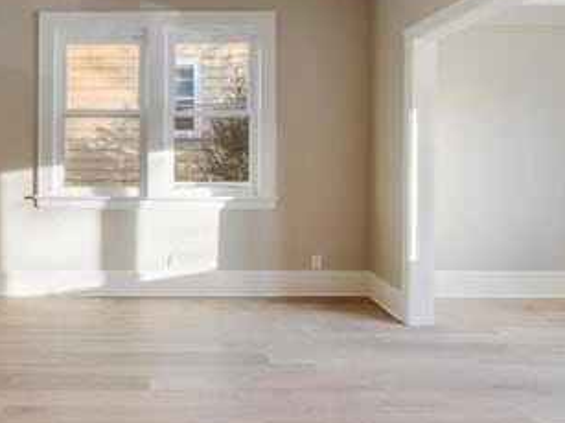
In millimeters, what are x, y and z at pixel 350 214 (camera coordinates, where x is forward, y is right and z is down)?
(4825, 515, 9)

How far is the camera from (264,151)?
4.64m

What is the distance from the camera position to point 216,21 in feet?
14.6

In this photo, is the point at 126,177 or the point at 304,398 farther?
the point at 126,177

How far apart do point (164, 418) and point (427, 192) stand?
2.44 meters

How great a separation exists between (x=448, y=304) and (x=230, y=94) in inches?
93.0

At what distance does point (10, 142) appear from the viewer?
427 centimetres

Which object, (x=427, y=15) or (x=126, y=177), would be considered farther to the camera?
(x=126, y=177)

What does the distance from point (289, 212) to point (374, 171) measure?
2.38 ft

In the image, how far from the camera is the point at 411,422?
2691 millimetres

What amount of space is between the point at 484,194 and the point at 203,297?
2466 mm

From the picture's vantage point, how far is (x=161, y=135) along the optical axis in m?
4.47

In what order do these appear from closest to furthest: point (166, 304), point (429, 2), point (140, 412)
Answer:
point (140, 412) < point (429, 2) < point (166, 304)

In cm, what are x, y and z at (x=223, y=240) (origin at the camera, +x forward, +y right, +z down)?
(465, -49, 22)

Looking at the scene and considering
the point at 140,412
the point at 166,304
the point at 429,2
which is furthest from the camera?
the point at 166,304

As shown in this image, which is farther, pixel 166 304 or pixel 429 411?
pixel 166 304

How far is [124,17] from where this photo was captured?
4.33 m

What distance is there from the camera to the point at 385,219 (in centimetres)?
453

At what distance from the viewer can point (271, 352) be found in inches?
136

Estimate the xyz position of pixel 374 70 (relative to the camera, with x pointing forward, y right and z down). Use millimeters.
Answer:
(4670, 700, -1119)

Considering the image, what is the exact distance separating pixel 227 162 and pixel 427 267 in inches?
65.8

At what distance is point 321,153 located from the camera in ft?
15.6

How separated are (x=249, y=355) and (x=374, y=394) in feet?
2.42
